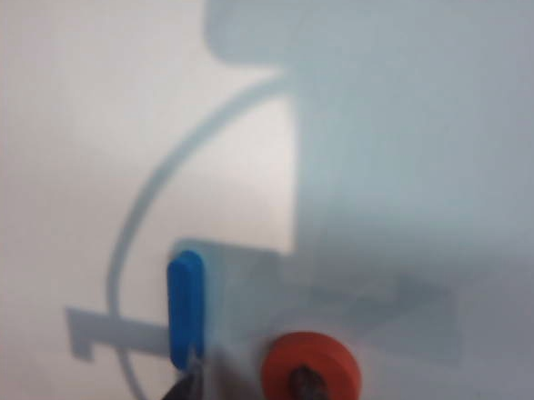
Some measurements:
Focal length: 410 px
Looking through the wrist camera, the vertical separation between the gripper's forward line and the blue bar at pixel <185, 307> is 9 millimetres up.
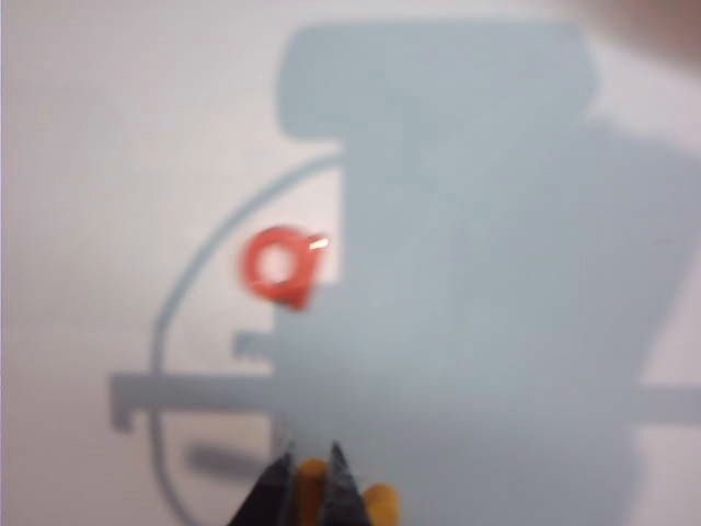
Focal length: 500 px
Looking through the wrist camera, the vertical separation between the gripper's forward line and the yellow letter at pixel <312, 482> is 6 millimetres down.
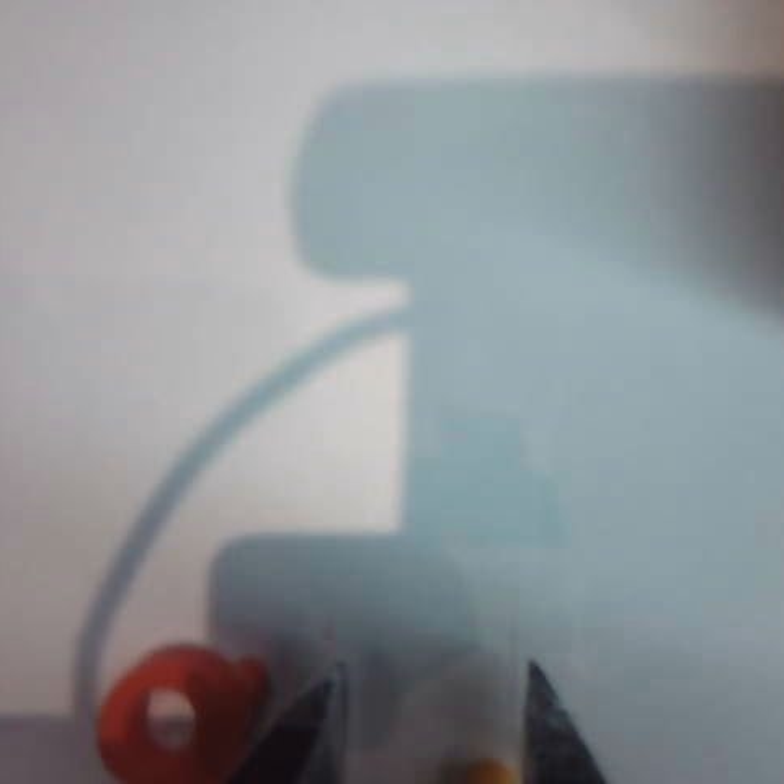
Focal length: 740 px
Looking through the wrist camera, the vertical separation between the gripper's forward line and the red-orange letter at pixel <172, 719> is 21 millimetres down.
